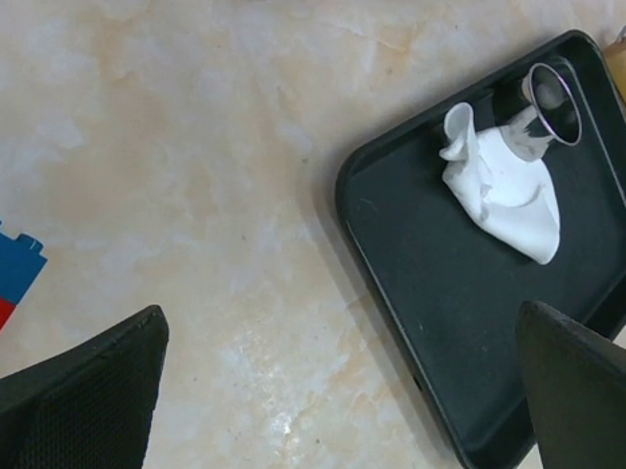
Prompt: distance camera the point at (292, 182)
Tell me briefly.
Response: Around 13.6 inches.

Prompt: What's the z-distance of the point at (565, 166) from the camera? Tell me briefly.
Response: Its depth is about 19.6 inches.

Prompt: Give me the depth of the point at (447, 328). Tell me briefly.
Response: I'd estimate 15.6 inches.

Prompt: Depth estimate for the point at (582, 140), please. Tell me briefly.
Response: Roughly 20.4 inches from the viewpoint.

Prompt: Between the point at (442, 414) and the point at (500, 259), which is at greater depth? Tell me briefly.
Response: That would be the point at (500, 259).

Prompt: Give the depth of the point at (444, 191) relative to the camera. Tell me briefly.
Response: Estimated at 16.2 inches.

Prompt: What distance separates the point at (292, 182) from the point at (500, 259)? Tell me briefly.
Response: About 7.4 inches.

